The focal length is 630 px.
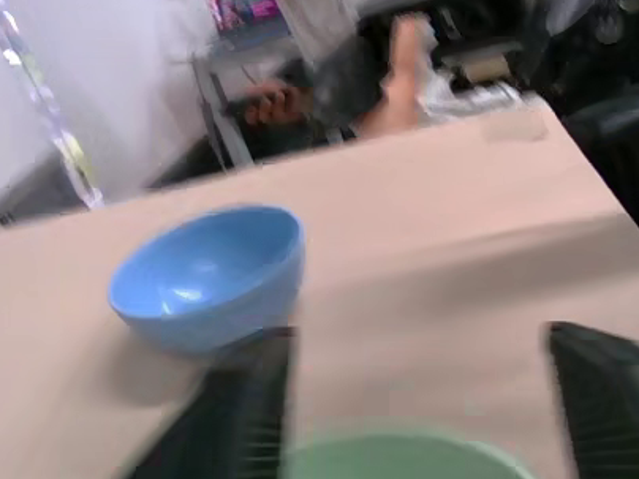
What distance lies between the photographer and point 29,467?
1.199 ft

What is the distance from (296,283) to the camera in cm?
39.5

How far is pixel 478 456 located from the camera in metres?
0.202

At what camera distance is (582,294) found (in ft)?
1.168

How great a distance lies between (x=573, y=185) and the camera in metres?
0.464

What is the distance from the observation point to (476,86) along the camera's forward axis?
0.292 metres

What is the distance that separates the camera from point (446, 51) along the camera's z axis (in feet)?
0.918

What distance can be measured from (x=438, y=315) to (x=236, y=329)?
122 mm

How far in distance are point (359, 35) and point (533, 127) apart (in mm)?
323

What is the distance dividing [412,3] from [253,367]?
0.238 meters

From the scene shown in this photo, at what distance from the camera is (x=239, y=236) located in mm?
454

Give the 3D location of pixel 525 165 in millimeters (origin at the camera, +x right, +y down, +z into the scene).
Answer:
(173, -62, 517)

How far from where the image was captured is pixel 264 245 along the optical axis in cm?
44.2

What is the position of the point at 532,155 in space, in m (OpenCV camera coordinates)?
(0.181, -0.072, 0.528)

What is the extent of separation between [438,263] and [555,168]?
0.487 feet

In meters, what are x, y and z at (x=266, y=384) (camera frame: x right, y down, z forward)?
(-0.007, 0.019, 0.079)

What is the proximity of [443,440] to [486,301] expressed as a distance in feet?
0.583
